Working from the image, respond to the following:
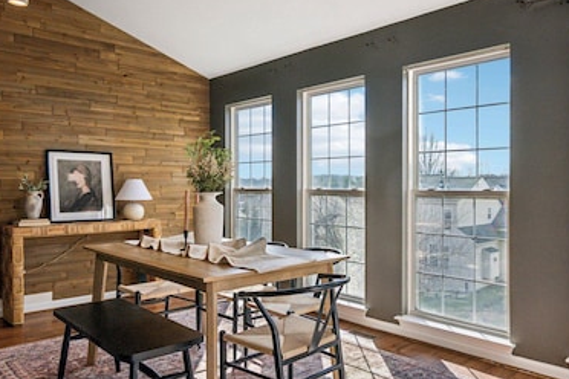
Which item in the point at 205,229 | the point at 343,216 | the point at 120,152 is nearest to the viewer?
the point at 205,229

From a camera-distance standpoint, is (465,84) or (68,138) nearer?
(465,84)

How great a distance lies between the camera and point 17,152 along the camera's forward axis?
16.3ft

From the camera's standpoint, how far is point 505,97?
3.40 m

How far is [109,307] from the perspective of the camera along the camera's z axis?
310 centimetres

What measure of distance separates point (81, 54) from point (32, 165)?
1.27 meters

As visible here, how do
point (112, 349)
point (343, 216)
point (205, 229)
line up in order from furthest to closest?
1. point (343, 216)
2. point (205, 229)
3. point (112, 349)

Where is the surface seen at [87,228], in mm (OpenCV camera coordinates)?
(-1909, 381, 4964)

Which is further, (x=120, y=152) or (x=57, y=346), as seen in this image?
(x=120, y=152)

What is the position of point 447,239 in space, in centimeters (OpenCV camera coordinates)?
(129, 39, 379)

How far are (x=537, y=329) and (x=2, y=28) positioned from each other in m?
5.30

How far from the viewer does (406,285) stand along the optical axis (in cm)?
402

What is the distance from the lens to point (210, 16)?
189 inches

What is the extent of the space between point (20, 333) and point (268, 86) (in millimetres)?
3298

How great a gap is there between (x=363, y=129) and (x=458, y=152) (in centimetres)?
98

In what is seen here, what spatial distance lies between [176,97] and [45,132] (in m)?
1.52

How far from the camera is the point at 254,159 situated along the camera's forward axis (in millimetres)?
5770

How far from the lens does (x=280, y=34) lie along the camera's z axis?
15.6 feet

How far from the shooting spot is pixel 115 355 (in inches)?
91.7

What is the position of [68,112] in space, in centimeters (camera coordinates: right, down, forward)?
(-223, -80, 526)

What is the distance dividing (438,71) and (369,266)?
176 cm

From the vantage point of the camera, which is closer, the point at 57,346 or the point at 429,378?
the point at 429,378

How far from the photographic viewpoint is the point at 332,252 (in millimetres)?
3097
